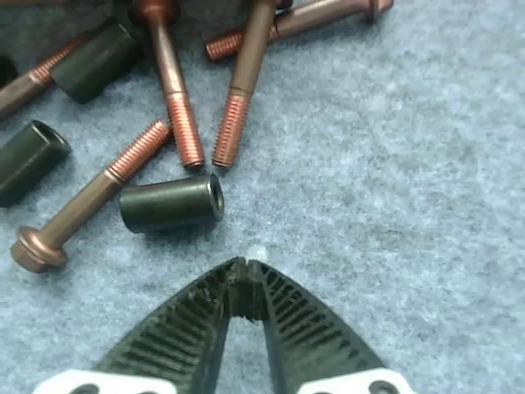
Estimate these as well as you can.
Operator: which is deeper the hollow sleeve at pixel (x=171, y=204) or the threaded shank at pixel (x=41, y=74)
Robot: threaded shank
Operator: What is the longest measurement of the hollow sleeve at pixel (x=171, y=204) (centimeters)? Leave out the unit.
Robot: 3.7
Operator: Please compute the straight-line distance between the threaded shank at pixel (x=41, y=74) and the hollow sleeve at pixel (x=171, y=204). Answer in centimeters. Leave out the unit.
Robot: 8.4
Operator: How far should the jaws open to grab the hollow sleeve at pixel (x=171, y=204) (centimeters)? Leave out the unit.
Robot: 1.7
